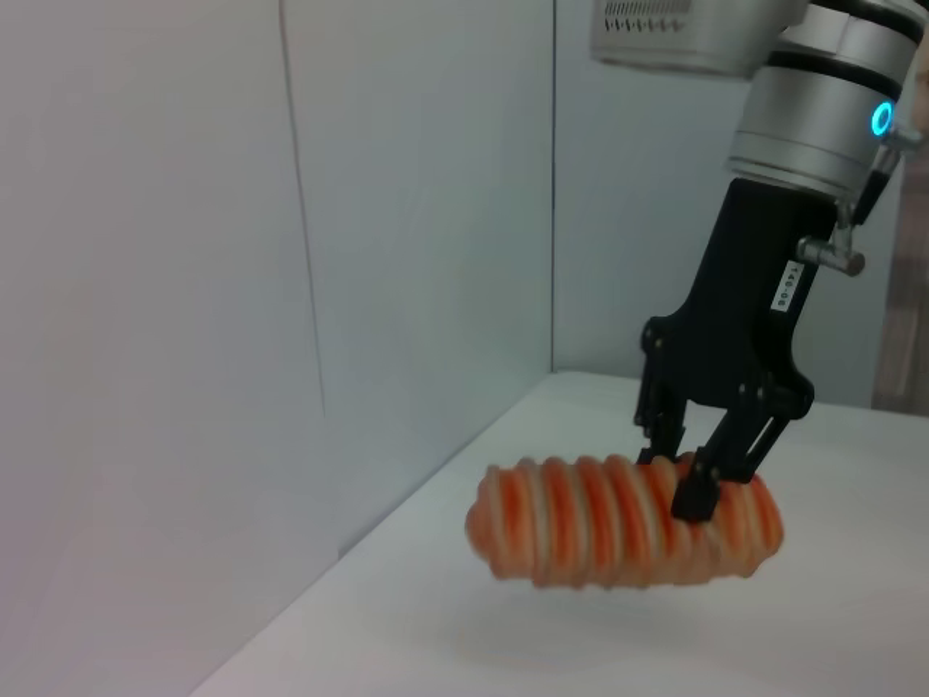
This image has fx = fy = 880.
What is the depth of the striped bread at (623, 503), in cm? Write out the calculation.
Physical span: about 6.4 cm
Opposite edges: (622, 456), (625, 587)
Apparent span = sqrt((625 - 622)^2 + (587 - 456)^2) = 131 px
Distance = focal length * physical span / apparent span = 880 * 6.4 / 131 = 43.0 cm
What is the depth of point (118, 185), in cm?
43.1
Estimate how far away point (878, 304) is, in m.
0.857
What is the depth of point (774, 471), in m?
0.740
